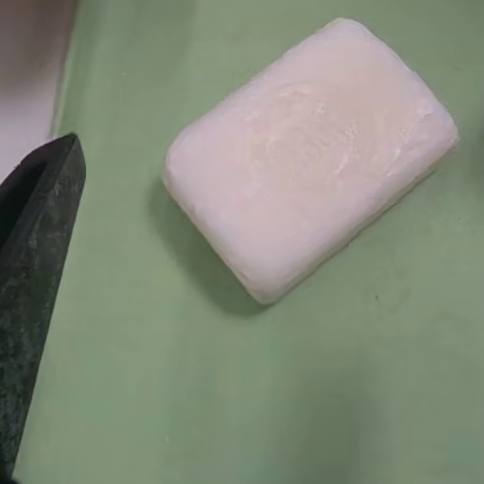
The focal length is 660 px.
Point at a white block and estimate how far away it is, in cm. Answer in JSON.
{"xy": [310, 154], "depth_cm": 20.9}
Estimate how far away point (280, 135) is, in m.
0.211
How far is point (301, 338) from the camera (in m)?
0.221
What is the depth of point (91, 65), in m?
0.249
